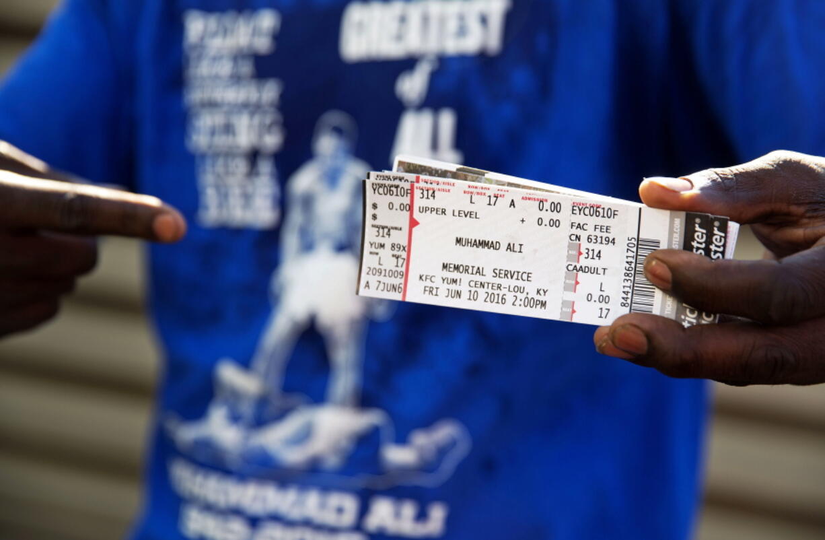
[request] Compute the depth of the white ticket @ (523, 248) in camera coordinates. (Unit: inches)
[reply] Roughly 19.2 inches
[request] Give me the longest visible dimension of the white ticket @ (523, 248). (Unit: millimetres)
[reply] Roughly 141 millimetres
